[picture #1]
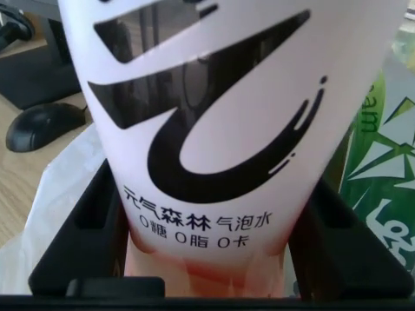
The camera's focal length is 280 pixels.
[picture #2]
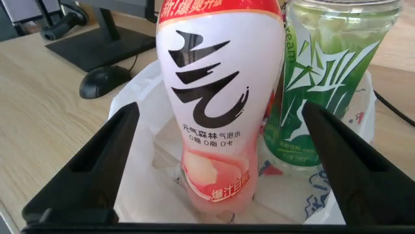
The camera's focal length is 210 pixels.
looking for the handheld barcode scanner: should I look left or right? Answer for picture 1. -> right
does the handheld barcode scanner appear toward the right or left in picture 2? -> left
